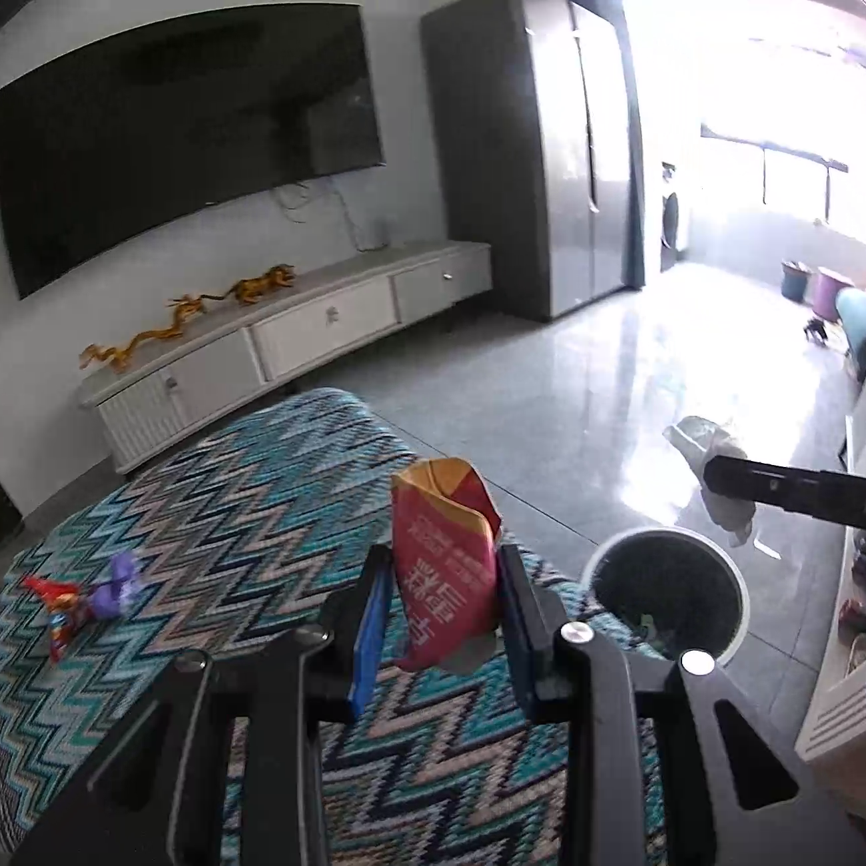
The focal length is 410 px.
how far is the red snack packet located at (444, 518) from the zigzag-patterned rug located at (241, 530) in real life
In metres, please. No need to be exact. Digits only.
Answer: 0.30
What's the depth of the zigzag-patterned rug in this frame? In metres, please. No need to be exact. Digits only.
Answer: 0.34
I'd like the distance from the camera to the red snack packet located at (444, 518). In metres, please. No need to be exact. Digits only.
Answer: 0.11
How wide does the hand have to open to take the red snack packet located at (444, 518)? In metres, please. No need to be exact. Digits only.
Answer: 0.03
